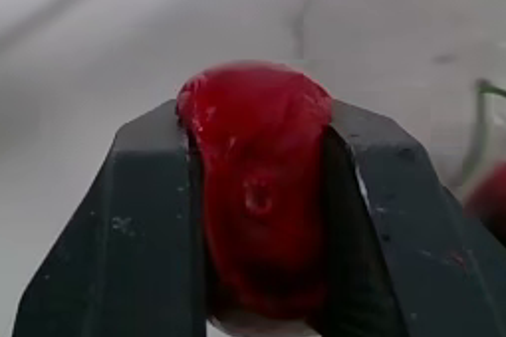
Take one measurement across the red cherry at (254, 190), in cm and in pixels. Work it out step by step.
Actual size ≈ 2.6 cm
Endpoints: (254, 64), (254, 314)
Size in pixels = 314 − 64 = 250 px
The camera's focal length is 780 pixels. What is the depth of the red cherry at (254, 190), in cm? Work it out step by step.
Depth = focal length × actual size / size in pixels = 780 × 2.6 / 250 = 8.1 cm
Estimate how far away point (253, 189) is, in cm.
7.8
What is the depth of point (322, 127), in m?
0.08
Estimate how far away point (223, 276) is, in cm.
7.8
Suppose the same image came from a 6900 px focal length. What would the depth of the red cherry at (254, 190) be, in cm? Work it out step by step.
Depth = focal length × actual size / size in pixels = 6900 × 2.6 / 250 = 71.8 cm
